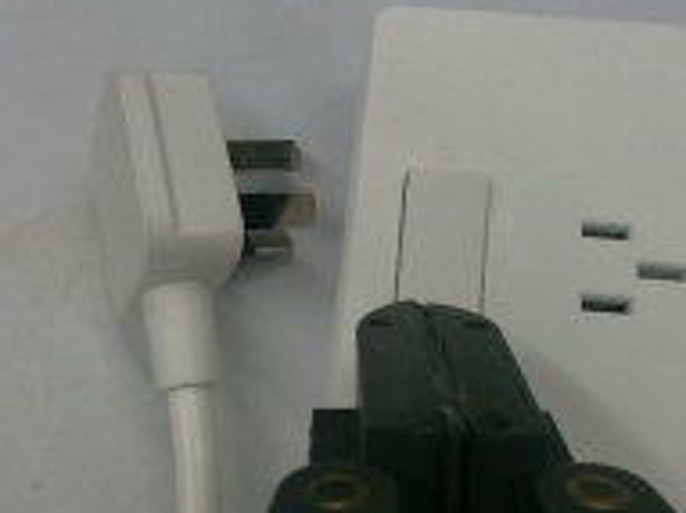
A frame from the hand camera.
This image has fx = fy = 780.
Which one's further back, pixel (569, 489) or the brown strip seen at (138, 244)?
This image doesn't seem to have a brown strip in it.
Would you say the white power strip seen at (677, 339) sits under 20 centimetres away from the camera?
yep
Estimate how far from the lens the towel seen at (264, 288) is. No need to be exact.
I can't see the towel here.
How far into the scene is pixel (278, 16), counting from the camera? No need to be exact.
18 centimetres
